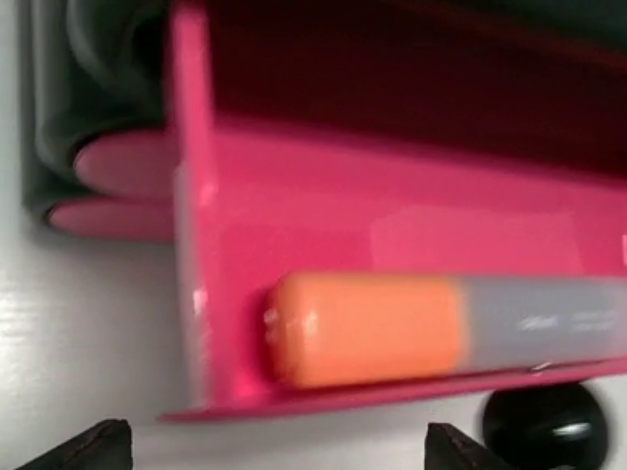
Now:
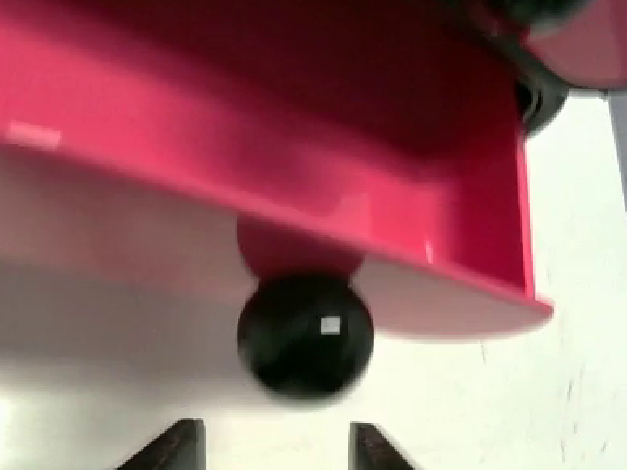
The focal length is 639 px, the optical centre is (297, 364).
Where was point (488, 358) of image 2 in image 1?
hidden
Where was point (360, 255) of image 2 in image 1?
moved
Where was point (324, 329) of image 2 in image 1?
moved
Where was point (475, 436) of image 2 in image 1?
hidden
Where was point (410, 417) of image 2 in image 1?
hidden
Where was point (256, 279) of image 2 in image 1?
moved
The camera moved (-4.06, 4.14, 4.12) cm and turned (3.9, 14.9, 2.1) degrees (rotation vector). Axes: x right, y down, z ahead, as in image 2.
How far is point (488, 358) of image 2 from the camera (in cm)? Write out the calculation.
In image 1: hidden, so can't triangulate
Depth by eye ~ 36.8 cm
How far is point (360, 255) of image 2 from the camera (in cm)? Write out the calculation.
In image 1: it moved, so can't triangulate
Depth by eye ~ 12.8 cm
